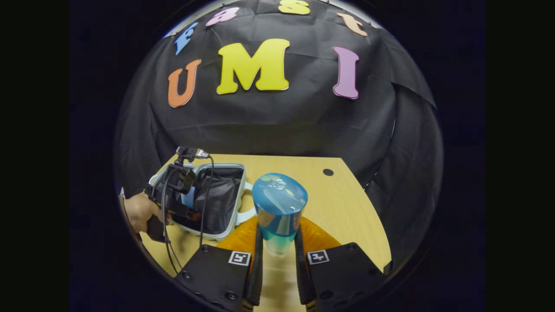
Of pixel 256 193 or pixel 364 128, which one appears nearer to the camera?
pixel 256 193

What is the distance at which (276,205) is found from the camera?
85 mm

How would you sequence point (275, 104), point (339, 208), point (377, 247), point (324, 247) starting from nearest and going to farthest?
point (324, 247)
point (377, 247)
point (339, 208)
point (275, 104)

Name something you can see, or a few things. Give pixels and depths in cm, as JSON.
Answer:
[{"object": "table", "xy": [347, 208], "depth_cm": 48.9}, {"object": "blue-capped bottle", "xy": [279, 208], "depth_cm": 8.4}]

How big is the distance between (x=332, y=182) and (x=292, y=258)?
432mm

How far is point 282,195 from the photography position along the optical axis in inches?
3.49

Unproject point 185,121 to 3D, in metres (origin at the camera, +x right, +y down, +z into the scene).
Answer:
(-0.562, -0.337, 0.723)

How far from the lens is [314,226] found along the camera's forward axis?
4.61 inches

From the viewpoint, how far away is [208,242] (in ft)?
1.141

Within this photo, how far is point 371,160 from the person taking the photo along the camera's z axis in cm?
86.3

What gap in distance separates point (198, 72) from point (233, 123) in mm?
446

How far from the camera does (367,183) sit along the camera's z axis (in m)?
1.001

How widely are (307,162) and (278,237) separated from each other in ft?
2.267

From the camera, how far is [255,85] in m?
0.588

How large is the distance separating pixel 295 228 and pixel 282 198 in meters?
0.037

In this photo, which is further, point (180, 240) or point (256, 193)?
point (180, 240)

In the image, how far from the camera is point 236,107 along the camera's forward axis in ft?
2.174

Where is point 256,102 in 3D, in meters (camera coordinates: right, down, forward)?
(-0.096, -0.383, 0.645)
